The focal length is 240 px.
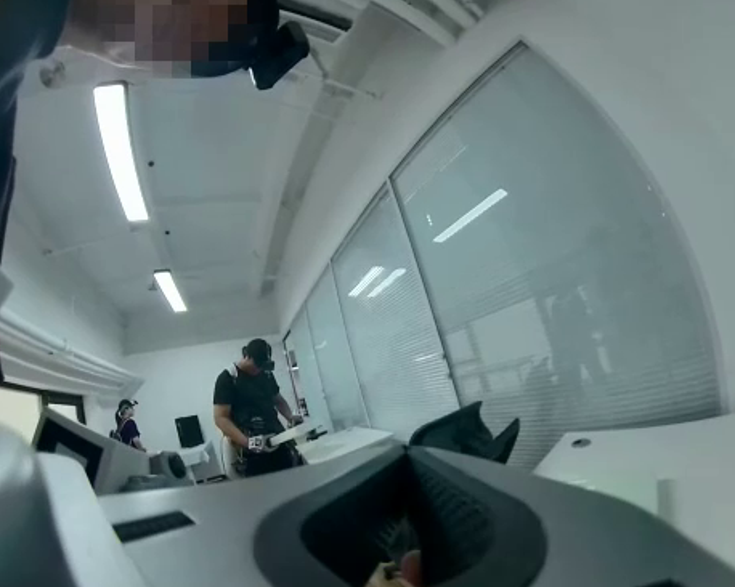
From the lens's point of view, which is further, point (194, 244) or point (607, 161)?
point (194, 244)

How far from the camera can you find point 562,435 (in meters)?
0.626

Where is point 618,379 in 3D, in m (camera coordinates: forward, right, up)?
(0.488, 0.788, -0.252)

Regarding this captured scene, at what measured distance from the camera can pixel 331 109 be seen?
204.5cm

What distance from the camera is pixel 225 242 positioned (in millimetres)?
3377

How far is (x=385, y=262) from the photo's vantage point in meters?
1.588

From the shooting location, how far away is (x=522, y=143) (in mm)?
775

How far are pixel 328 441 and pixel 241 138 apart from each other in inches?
113.80

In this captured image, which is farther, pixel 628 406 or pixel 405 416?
pixel 405 416

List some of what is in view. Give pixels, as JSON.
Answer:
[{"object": "white table", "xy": [729, 485]}]

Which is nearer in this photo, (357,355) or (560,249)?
(560,249)

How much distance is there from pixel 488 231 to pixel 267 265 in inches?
150.29

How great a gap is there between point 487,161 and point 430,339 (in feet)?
2.995

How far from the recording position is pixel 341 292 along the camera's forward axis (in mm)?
2188

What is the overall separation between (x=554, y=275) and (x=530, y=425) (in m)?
0.613

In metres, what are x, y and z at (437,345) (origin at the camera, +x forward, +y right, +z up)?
(1.208, 0.364, -0.272)

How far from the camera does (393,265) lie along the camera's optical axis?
1.513 m

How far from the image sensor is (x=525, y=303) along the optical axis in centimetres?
79.8
